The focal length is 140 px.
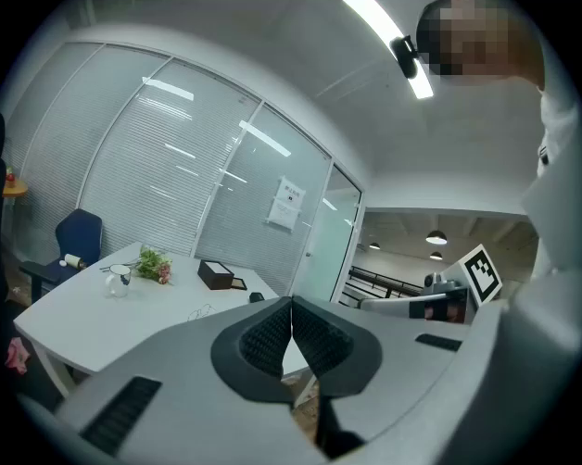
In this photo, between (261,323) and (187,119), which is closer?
(261,323)

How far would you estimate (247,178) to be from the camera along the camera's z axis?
1191mm

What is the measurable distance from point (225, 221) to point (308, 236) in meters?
0.965

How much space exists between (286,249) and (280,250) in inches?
3.31

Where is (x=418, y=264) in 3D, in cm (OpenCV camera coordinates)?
(408.3, 103.9, 352.5)

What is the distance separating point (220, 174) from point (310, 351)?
1.277 m

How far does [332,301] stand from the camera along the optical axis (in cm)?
219.7

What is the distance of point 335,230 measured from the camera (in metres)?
2.104

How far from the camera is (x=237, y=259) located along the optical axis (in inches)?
48.07

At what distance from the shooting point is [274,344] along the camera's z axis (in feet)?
0.247

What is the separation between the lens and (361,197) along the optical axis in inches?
95.48

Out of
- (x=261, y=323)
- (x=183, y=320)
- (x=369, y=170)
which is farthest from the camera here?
(x=369, y=170)

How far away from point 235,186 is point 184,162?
467 mm

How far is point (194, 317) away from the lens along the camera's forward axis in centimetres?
39.6

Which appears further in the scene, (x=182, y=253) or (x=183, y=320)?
(x=182, y=253)

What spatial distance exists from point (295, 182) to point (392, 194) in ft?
6.056

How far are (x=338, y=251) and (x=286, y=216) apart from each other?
1194mm

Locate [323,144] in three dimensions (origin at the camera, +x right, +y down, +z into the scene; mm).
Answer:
(454, -1218, 1703)

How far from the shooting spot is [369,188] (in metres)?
2.508

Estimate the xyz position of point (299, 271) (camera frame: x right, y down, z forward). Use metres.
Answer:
(0.107, 0.480, 1.660)

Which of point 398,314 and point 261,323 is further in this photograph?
point 398,314

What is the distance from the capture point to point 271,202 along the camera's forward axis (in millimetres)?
1357

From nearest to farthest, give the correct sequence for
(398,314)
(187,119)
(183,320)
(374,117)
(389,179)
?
(398,314) → (183,320) → (187,119) → (374,117) → (389,179)
